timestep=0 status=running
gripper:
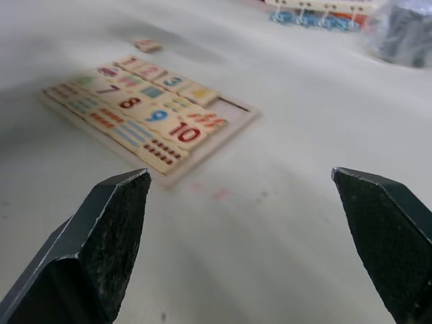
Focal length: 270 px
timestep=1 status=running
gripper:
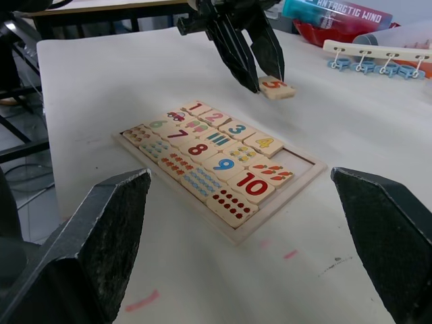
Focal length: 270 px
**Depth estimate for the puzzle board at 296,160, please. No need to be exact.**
Approx. 26 centimetres

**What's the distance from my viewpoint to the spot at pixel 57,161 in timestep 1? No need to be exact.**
Approx. 27 centimetres

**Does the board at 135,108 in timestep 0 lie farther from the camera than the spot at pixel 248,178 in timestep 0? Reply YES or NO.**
YES

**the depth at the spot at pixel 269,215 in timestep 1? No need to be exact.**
Approx. 21 centimetres

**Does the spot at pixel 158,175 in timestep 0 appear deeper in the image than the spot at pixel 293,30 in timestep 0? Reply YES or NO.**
NO

